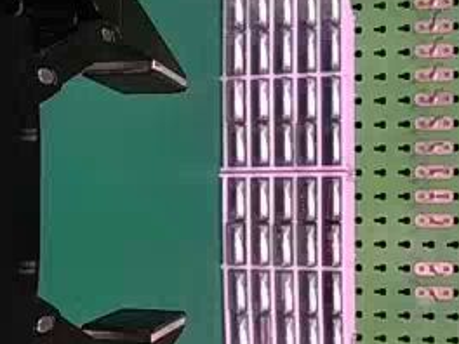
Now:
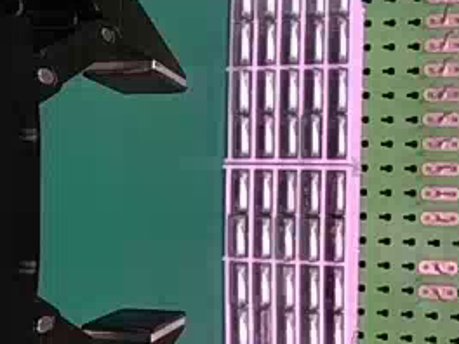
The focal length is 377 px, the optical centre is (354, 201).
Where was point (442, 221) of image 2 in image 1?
[436, 223]
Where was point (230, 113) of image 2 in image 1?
[225, 122]
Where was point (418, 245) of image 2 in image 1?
[413, 247]
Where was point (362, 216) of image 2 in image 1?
[357, 220]
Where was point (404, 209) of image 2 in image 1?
[398, 212]
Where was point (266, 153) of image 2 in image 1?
[262, 161]
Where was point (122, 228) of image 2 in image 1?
[123, 241]
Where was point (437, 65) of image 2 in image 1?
[427, 70]
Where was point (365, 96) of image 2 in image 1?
[358, 102]
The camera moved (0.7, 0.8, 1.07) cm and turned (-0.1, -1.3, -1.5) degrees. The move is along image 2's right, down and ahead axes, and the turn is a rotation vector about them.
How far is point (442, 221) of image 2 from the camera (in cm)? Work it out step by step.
Same point in image 1: (436, 223)
Lens distortion: small
Without the rotation = (436, 223) rotated by (0.1, 1.3, 1.5) degrees = (444, 225)
Shift in y = 225 - 221 = 4 px, too small to triangulate
Estimated depth ~ 75.4 cm
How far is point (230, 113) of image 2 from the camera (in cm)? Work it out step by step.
Same point in image 1: (225, 122)
Lens distortion: small
Without the rotation = (225, 122) rotated by (0.1, 1.3, 1.5) degrees = (237, 119)
Shift in x = 237 - 230 = 7 px, too small to triangulate
Estimated depth ~ 65.1 cm
